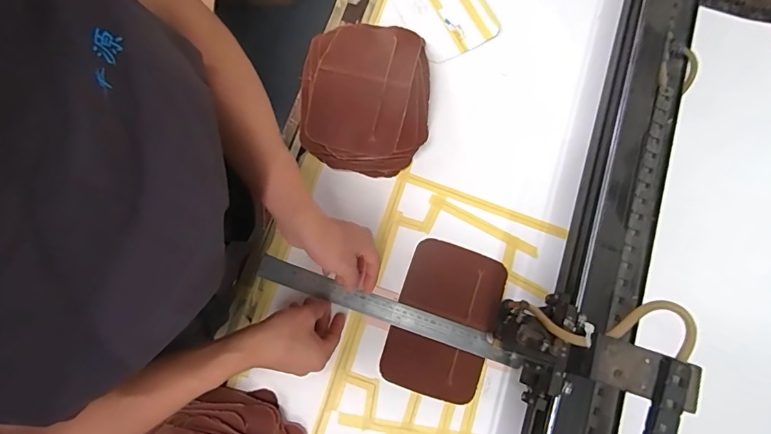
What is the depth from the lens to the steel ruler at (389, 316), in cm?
59.1
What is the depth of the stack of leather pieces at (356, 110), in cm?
63.8
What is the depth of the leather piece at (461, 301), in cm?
60.4
